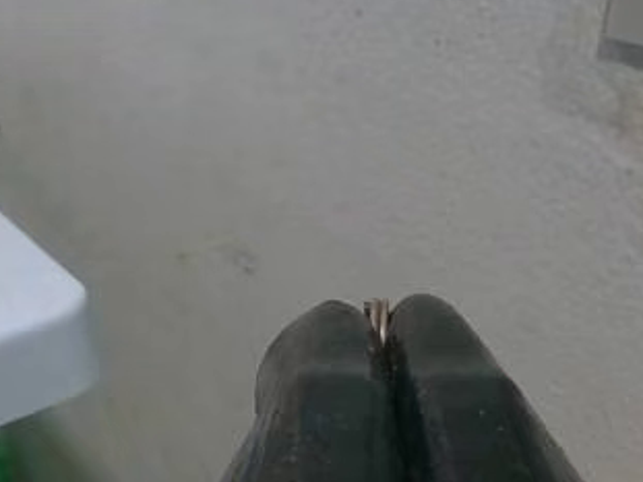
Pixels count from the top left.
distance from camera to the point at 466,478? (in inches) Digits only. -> 2.5
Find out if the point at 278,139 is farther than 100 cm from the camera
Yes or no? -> No.
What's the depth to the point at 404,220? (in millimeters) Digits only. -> 361
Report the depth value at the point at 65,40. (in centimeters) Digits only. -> 59.6
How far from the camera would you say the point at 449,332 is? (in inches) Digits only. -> 3.4
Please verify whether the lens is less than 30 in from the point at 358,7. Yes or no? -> Yes.
